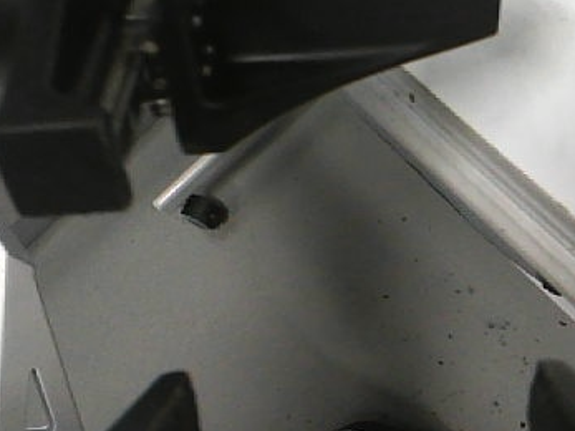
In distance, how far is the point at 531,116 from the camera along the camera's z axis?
21.3 centimetres

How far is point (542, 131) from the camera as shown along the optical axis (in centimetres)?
21.1

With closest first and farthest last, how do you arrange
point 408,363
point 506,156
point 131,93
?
1. point 131,93
2. point 506,156
3. point 408,363

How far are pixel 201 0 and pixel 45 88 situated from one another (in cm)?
4.1

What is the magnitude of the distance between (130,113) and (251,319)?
2.900ft

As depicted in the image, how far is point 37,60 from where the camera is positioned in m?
0.134

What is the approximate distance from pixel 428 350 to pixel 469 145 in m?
0.775

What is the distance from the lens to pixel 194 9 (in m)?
0.162

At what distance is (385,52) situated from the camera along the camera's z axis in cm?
17.4

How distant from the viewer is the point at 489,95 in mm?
224

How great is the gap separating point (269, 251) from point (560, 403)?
93.4 cm

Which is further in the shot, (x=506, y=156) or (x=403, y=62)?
(x=506, y=156)

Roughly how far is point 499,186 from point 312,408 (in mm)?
815

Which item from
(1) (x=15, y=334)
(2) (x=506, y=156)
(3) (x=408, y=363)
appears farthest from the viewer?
(3) (x=408, y=363)

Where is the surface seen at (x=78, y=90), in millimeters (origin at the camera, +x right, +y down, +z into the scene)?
(-35, -21, 141)

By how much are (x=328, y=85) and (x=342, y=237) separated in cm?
83.9

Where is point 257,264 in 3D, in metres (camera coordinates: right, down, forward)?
(-0.037, 0.062, 1.029)

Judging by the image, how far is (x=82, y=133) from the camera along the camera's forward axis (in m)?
0.132

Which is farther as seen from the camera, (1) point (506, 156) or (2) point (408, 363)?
(2) point (408, 363)

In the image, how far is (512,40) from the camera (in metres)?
0.211

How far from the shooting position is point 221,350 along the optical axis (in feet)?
3.383

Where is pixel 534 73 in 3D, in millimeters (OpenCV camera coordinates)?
(65, -37, 209)
